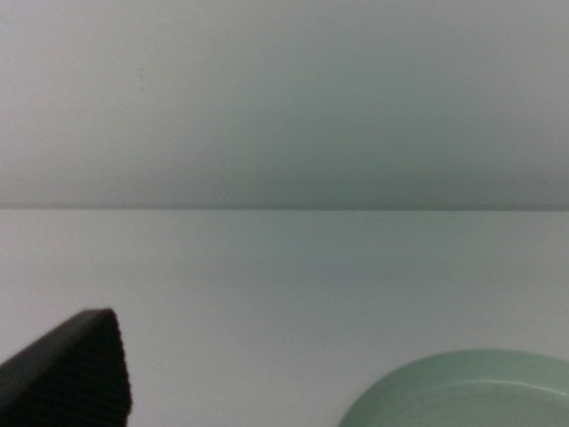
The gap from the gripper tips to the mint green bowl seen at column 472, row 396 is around 30.1 cm.
